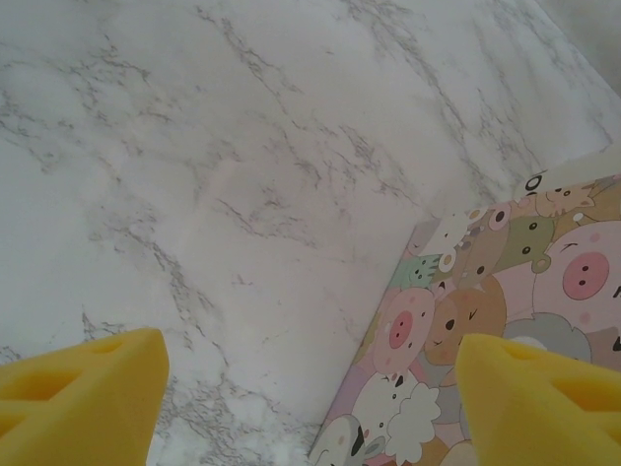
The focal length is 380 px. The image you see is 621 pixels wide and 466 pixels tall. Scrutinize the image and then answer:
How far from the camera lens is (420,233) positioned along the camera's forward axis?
1.078 feet

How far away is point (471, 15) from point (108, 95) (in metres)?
0.384

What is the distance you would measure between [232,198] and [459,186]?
22.6cm

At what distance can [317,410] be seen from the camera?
0.280m

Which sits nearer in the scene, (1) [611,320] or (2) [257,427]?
(1) [611,320]

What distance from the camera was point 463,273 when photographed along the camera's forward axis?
25.4 centimetres

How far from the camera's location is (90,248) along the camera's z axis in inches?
9.11

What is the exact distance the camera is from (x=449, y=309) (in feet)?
0.803

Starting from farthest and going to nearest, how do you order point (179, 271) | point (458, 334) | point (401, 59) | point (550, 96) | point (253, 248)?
point (550, 96)
point (401, 59)
point (253, 248)
point (179, 271)
point (458, 334)

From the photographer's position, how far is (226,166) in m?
0.276

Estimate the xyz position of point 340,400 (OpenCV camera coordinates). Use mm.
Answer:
(22, 124, 283)

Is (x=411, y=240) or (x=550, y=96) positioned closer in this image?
(x=411, y=240)

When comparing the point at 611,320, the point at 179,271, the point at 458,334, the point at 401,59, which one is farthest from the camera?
the point at 401,59

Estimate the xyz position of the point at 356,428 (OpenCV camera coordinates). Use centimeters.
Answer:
(3.0, 12.9, 25.2)

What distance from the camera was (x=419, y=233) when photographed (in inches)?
13.04

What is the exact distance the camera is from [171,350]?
243 mm

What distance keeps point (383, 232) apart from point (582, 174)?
186 millimetres

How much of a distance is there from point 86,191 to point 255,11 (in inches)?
7.53

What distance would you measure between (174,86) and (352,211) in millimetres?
163

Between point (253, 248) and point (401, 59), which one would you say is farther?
point (401, 59)

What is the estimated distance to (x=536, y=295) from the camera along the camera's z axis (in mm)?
198

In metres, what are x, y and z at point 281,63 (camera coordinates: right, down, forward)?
(-0.023, -0.136, 0.307)

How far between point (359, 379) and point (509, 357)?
0.717ft
